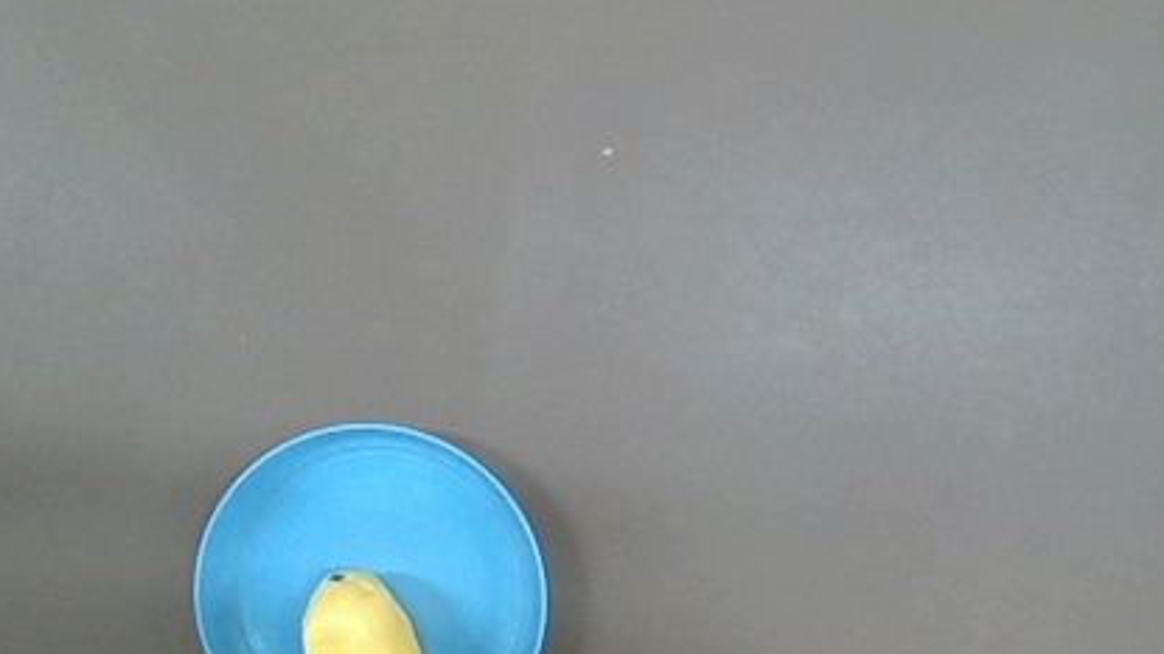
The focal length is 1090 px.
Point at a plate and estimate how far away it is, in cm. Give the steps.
Position in the image: (441, 515)
Opposite edges: (192, 597), (548, 597)
Size in pixels = 548 - 192 = 356 px
True size ≈ 19.9 cm
Distance from the camera = focal length × true size / size in pixels = 1090 × 19.9 / 356 = 60.9 cm
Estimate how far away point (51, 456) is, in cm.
61.6
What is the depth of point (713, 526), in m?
0.628
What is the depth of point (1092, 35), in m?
0.602
